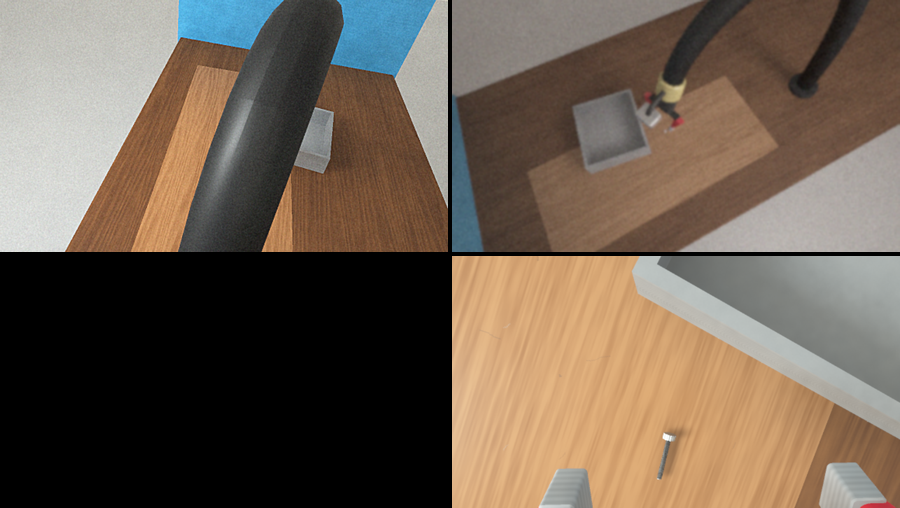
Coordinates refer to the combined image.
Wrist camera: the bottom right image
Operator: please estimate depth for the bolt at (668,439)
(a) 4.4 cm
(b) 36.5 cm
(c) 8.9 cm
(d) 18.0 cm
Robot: (d)
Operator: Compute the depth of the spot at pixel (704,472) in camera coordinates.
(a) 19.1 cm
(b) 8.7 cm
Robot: (a)
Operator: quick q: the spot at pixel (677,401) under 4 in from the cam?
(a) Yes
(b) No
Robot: (b)
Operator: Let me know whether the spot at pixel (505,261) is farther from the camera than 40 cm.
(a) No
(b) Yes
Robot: (a)
